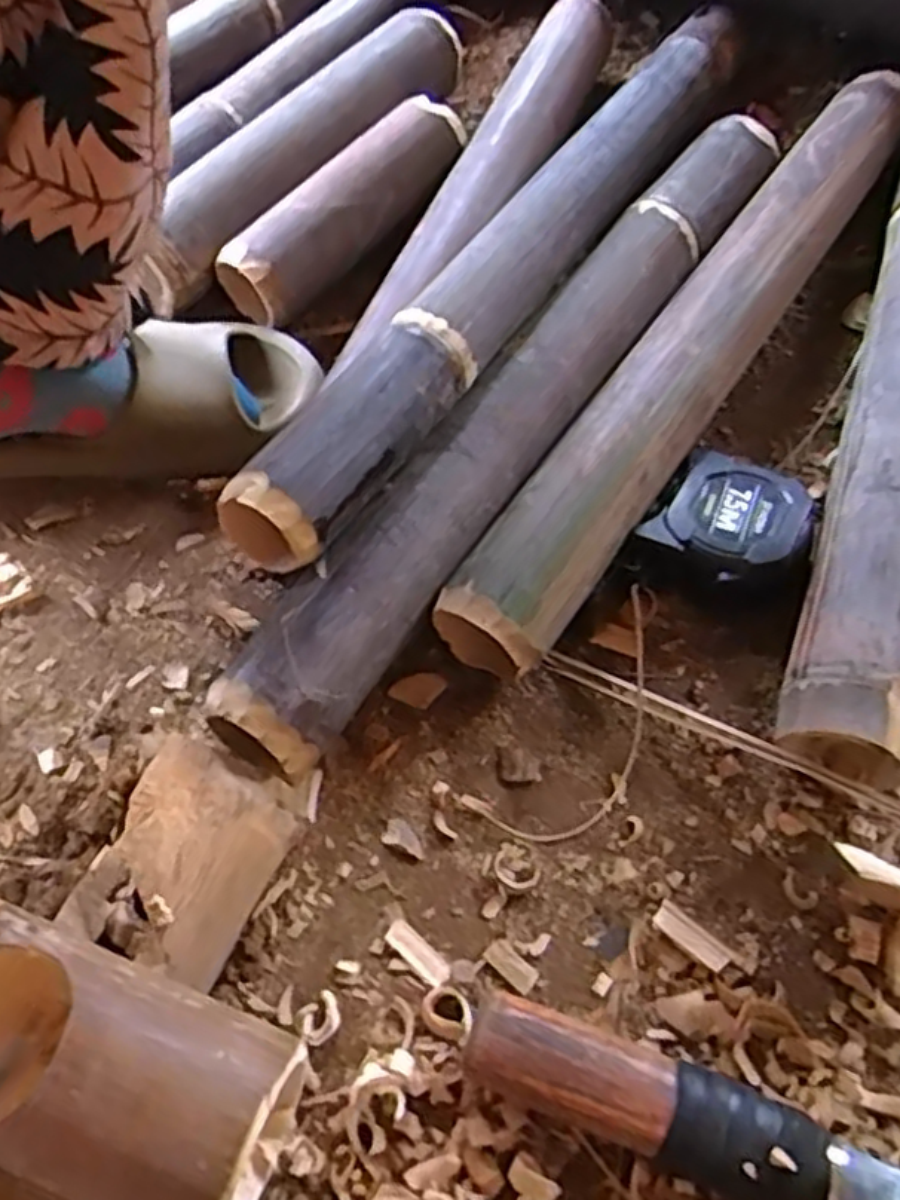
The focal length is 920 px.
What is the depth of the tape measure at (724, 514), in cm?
50.4
